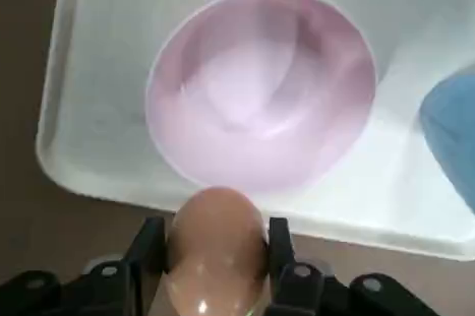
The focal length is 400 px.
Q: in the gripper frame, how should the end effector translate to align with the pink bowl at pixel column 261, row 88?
Right: 21 mm / up: 52 mm.
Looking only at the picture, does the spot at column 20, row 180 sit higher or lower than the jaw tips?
Higher.
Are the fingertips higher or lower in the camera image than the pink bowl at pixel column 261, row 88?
Lower.
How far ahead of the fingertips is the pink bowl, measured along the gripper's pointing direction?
95 mm.
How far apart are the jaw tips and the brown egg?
19 mm.
